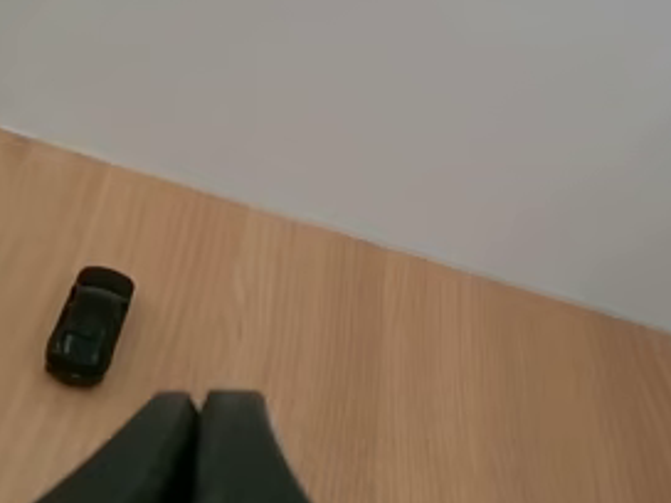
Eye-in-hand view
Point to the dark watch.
no dark watch in view

